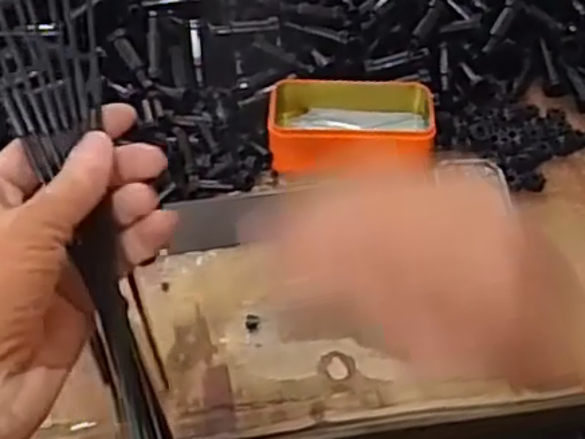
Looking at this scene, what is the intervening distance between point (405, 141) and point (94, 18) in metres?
0.313

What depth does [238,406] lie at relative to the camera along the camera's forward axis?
1.797 feet

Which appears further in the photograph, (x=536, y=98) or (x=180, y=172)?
(x=536, y=98)

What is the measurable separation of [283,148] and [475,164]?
0.163 m

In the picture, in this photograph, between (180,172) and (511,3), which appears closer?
(180,172)

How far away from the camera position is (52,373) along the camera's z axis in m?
0.308

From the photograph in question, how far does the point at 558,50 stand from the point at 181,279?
1.410 feet

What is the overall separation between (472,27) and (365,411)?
0.397 m

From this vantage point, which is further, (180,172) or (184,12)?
(184,12)

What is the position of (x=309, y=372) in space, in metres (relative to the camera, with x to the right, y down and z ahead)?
(0.013, 0.102, 0.557)

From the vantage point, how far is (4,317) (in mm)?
283

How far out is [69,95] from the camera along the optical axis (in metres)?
0.696

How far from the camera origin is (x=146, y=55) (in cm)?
73.2

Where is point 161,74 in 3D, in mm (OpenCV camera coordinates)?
(-121, -136, 734)

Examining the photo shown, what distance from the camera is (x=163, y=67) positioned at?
2.413ft

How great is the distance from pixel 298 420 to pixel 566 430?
0.591ft

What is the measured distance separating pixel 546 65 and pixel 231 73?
12.17 inches

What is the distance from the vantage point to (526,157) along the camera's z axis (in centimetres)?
68.0

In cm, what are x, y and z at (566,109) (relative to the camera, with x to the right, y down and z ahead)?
(26.2, -10.5, 73.2)

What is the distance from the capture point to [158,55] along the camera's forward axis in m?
0.736

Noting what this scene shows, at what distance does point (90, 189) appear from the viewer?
1.089 feet
